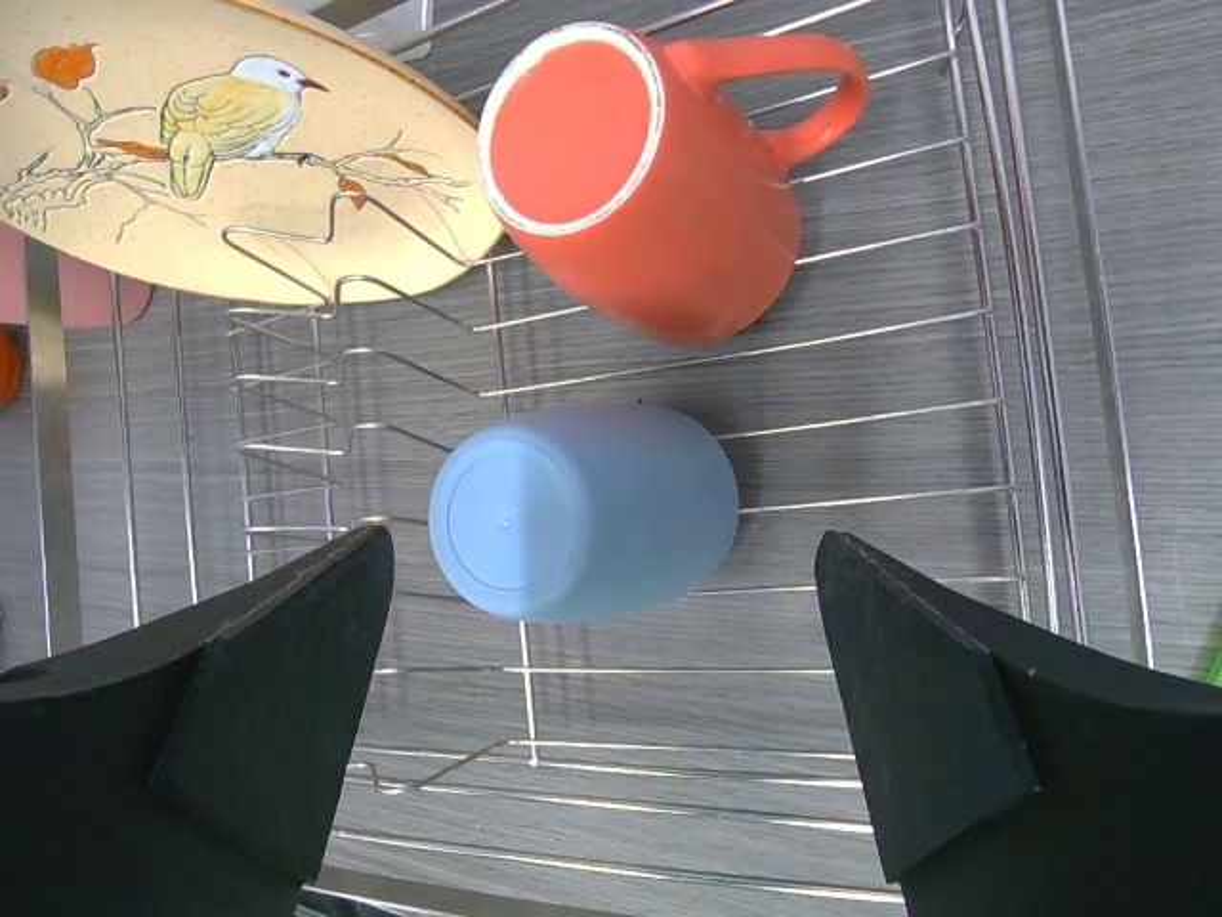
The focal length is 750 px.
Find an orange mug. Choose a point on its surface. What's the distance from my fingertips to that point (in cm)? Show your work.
Where the fingertips would meet: pixel (599, 548), depth ≈ 14.9 cm
Orange mug: pixel (640, 182), depth ≈ 18.7 cm
Ahead = object depth − fingertip depth = 18.7 − 14.9 = 3.8 cm
Right of the fingertips ≈ 0.9 cm
Down from the fingertips ≈ -8.7 cm
Distance = √(ahead² + right² + down²) = √(3.8² + 0.9² + (-8.7)²) = 9.5 cm
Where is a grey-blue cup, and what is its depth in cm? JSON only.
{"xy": [583, 512], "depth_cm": 19.1}
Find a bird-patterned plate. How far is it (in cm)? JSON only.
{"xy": [230, 161], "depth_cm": 27.9}
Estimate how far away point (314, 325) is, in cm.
40.1
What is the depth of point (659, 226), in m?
0.199
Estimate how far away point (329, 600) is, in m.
0.118
